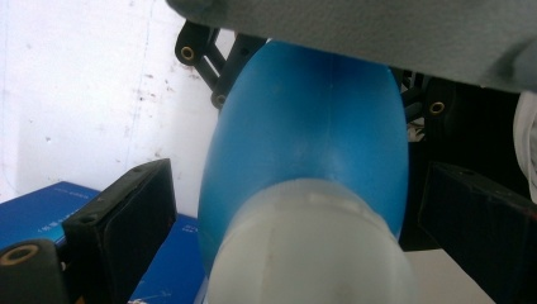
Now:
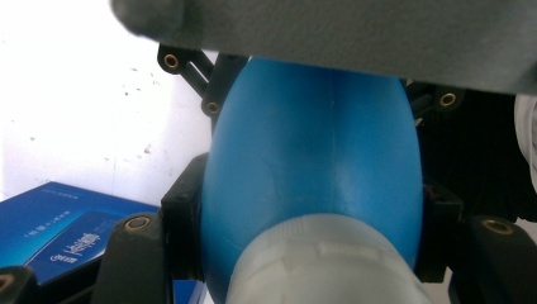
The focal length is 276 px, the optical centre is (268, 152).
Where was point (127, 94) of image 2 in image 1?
[141, 99]
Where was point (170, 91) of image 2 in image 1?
[183, 98]
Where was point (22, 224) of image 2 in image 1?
[35, 220]
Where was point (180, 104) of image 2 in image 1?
[192, 110]
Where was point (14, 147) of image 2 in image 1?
[30, 146]
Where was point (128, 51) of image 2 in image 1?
[145, 58]
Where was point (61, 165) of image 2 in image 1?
[73, 165]
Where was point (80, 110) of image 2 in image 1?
[96, 113]
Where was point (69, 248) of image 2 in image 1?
hidden
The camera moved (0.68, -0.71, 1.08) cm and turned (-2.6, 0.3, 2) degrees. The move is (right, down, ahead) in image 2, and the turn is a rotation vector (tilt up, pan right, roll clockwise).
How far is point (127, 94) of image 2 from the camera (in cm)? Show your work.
In image 1: (141, 99)
Lens distortion: small
Without the rotation = (141, 99) rotated by (2.6, -0.3, -2) degrees = (136, 90)
Disparity in x = 136 - 127 = 9 px, too small to triangulate
Depth by eye ≈ 34.4 cm
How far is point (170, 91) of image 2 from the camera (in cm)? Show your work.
In image 1: (183, 98)
Lens distortion: small
Without the rotation = (183, 98) rotated by (2.6, -0.3, -2) degrees = (179, 88)
Disparity in x = 179 - 170 = 9 px, too small to triangulate
Depth by eye ≈ 34.1 cm
